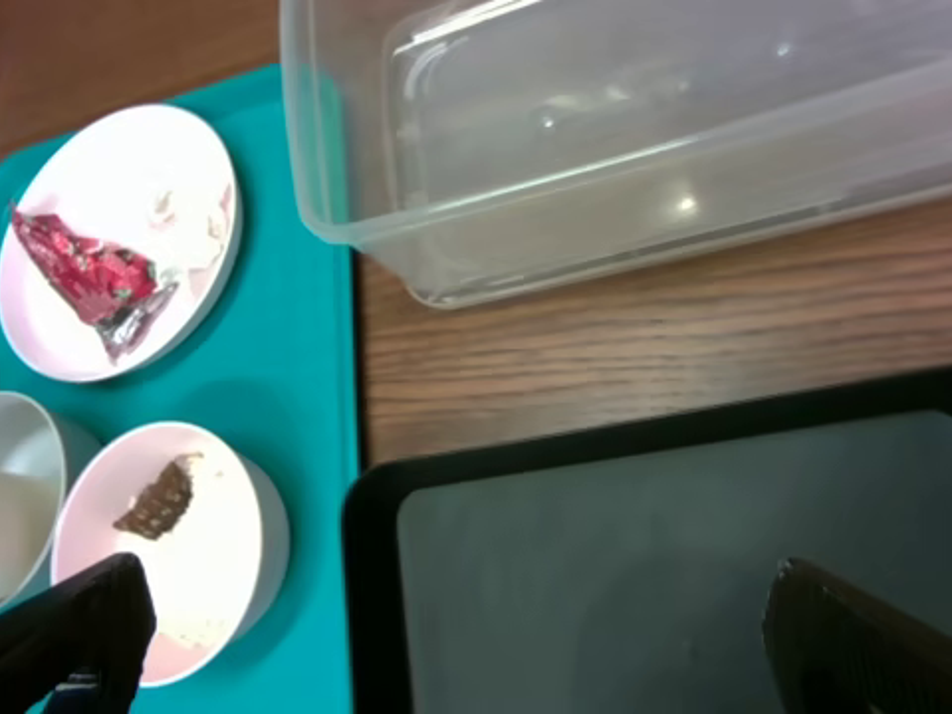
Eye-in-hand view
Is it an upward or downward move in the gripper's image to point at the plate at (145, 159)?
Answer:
up
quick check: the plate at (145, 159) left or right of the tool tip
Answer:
left
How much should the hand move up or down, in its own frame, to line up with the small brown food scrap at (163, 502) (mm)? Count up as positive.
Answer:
-140
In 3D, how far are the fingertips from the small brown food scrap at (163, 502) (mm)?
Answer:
290
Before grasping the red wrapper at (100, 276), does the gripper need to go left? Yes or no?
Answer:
yes
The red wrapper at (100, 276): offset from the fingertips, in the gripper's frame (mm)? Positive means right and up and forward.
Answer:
-222, -50, 308
